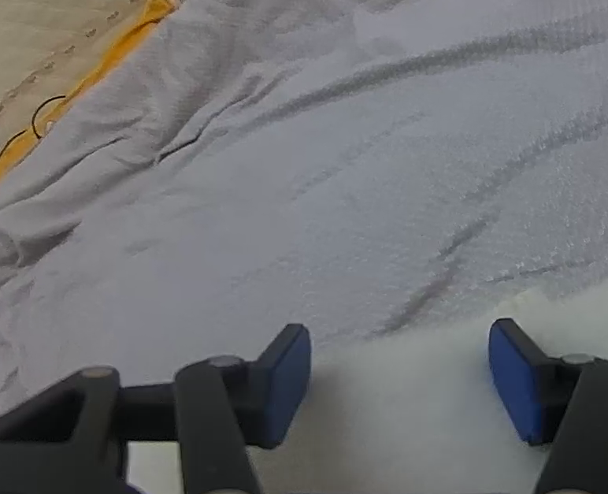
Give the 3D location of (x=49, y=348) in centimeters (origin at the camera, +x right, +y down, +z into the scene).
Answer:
(-23.5, 9.5, 49.4)

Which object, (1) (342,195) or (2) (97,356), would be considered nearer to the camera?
(1) (342,195)

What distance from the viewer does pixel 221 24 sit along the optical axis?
2.127 feet

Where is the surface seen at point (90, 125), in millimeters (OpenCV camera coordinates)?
(-285, -153, 725)

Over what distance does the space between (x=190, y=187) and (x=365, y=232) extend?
264 mm

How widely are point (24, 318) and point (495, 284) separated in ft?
1.67

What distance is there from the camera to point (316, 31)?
599mm

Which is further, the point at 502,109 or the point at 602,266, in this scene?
the point at 502,109

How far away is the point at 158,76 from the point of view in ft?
2.28

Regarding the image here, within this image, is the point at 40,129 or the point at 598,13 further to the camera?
the point at 40,129

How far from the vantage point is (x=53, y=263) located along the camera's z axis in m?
0.64

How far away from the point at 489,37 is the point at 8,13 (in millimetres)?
972

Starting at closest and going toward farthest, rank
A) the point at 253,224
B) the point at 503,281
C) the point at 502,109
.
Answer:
the point at 503,281 < the point at 502,109 < the point at 253,224

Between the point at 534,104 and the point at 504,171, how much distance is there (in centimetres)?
5.9

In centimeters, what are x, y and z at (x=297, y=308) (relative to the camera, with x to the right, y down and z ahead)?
(-0.4, 3.4, 32.2)

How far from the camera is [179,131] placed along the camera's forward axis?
0.69m

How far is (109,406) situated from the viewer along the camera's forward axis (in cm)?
8.4

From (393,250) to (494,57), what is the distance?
17.5 centimetres

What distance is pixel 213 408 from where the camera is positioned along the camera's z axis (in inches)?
3.41

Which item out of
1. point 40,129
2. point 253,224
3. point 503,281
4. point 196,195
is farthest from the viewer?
point 40,129

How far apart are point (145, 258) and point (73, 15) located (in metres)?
0.70

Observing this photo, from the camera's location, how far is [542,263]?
23.4 cm

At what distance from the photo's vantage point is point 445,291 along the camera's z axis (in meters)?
0.26
